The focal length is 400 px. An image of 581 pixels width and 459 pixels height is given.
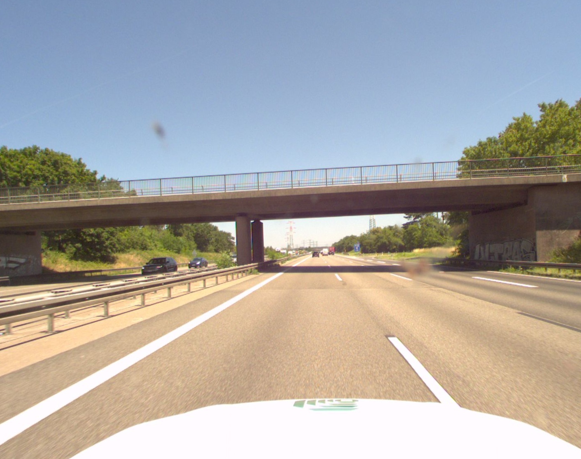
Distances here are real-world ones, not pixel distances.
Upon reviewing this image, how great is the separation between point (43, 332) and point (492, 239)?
3364cm

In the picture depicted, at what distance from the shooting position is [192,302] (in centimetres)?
1287

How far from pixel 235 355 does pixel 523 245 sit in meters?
28.7

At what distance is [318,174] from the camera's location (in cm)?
2876

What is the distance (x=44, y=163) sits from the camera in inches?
2081

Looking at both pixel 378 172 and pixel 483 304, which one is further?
pixel 378 172

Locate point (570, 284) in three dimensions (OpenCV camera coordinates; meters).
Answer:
(12.16, 2.32, 16.32)

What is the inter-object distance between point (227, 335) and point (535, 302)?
29.8 feet

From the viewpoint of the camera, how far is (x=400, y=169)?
27.7 metres

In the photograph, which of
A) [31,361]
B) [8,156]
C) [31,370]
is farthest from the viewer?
[8,156]

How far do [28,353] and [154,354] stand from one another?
201cm

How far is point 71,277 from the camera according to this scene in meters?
46.7

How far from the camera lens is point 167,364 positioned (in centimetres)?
556

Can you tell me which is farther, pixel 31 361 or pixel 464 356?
pixel 31 361

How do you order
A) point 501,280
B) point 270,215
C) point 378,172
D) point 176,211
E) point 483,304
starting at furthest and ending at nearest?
point 270,215, point 176,211, point 378,172, point 501,280, point 483,304

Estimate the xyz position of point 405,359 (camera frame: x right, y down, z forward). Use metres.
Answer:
(1.67, 1.83, 5.54)

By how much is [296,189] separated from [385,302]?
70.4 ft

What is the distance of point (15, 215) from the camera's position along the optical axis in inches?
1374

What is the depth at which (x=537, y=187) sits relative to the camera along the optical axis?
2646cm

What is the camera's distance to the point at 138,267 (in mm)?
63636

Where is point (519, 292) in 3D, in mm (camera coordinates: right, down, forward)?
(8295, 2237, 13706)

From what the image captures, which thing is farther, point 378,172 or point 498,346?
point 378,172

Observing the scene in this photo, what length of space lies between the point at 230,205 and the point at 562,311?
25.3 m
